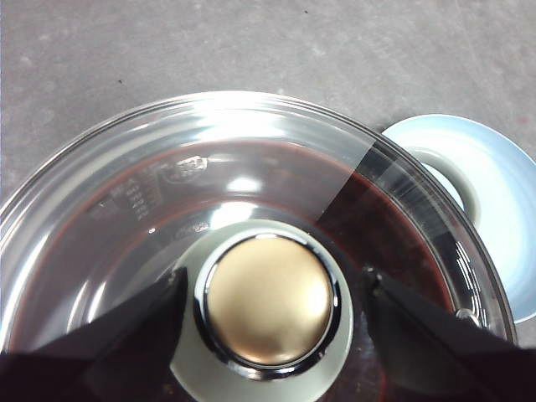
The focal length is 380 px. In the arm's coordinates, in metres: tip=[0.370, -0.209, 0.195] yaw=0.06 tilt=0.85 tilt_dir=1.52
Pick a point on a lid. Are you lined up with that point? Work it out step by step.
Lid: pixel (181, 179)
Spot straight below the gripper: (274, 278)
Offset right in the image ≈ -0.047 m
Offset up in the image ≈ 0.076 m
Image right, in the arm's axes = (cos(yaw), sin(yaw)) = (cos(0.06), sin(0.06)) = (0.998, 0.060)
Image up, in the arm's axes = (-sin(yaw), cos(yaw)) = (-0.060, 0.998)
Move = offset right · image right + offset up · image up = -0.047 · (0.998, 0.060) + 0.076 · (-0.060, 0.998) = (-0.051, 0.073) m
Target = tip + move = (0.370, -0.209) + (-0.051, 0.073) = (0.319, -0.136) m
Distance to move = √((-0.051)² + 0.073²) = 0.089 m
Lined up (within 0.02 m)? 0.089 ≥ 0.02, so no
